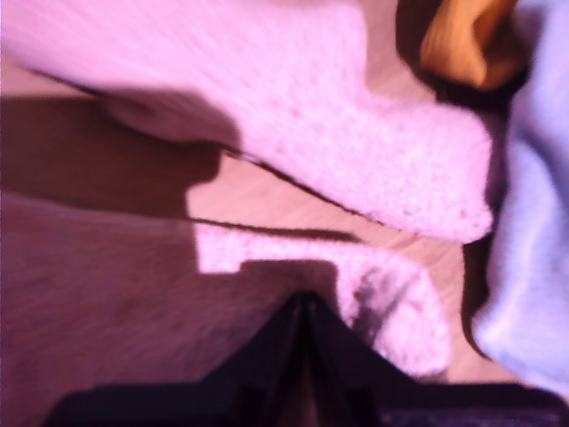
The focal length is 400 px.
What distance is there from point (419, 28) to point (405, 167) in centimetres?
7.9

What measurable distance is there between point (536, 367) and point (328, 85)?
0.402ft

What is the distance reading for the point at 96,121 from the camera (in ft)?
0.41

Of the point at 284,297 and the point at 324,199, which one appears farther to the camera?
the point at 324,199

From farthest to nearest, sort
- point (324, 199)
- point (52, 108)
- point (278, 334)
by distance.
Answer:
point (324, 199) → point (52, 108) → point (278, 334)

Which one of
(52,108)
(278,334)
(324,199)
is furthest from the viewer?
(324,199)

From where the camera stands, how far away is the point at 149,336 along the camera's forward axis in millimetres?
119

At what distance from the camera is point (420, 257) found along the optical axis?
158mm

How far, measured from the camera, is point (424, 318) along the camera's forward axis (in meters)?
0.13

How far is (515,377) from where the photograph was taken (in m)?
0.16

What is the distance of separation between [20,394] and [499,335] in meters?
0.16

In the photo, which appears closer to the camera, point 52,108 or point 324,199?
point 52,108

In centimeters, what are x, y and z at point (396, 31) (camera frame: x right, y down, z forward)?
(4.4, -7.7, 16.7)

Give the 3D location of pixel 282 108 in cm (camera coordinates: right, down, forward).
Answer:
(-0.2, -3.1, 11.3)

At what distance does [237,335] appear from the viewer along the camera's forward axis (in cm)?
12.2

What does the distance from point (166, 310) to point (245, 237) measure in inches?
1.25

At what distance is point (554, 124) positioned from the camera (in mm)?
128

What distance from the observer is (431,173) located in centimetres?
13.3

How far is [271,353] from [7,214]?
8.3cm

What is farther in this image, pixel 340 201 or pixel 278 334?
pixel 340 201

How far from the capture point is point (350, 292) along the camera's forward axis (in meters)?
0.13

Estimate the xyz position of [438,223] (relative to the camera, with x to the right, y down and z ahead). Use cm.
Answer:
(5.2, 0.2, 14.1)

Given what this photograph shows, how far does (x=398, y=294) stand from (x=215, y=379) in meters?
0.07
